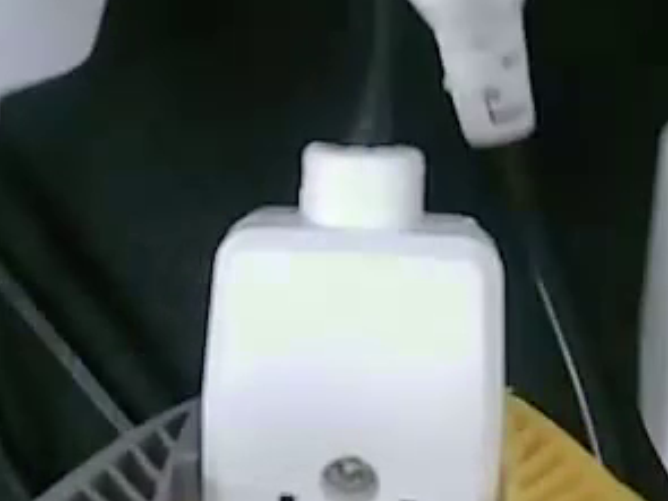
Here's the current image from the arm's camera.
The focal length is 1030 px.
Prompt: Give me the range from the camera to the white outlet socket at 349,397. Measure in mm.
Response: 112 mm

Prompt: Give me the range from the camera to the spot at pixel 580,207. Measure in mm.
Response: 140 mm

Prompt: Give me the range from the camera to the spot at pixel 614,221. Measure in mm.
Response: 141 mm

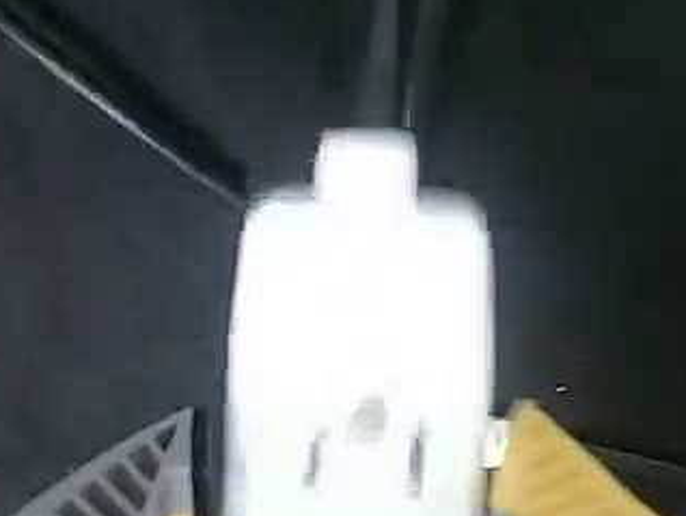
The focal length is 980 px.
Prompt: Give me the range from the camera to the spot at pixel 622,478. Measure in mm.
Response: 214 mm

Prompt: Give me the range from the camera to the white socket block at 359,409. Measure in mm.
Response: 114 mm

Prompt: Give me the range from the camera to the spot at pixel 85,363. Measure in mm.
Response: 187 mm

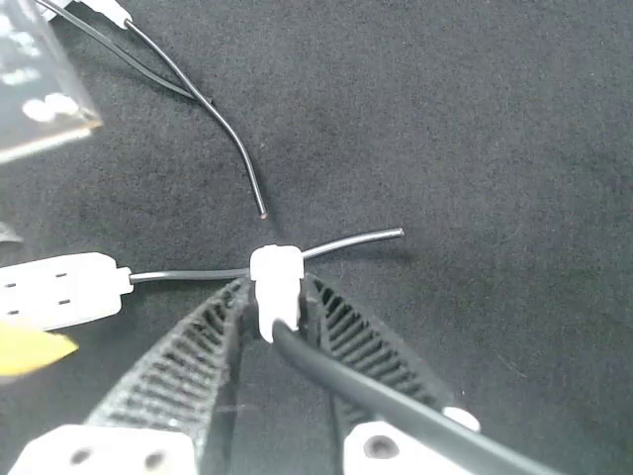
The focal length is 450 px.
Prompt: Give me the range from the camera to the spot at pixel 438,108. Measure in mm.
Response: 232 mm

Prompt: Give me the range from the camera to the spot at pixel 32,295. Measure in mm.
Response: 185 mm

Prompt: Give me the range from the camera to the small white plug at 275,287. Measure in mm.
Response: 125 mm

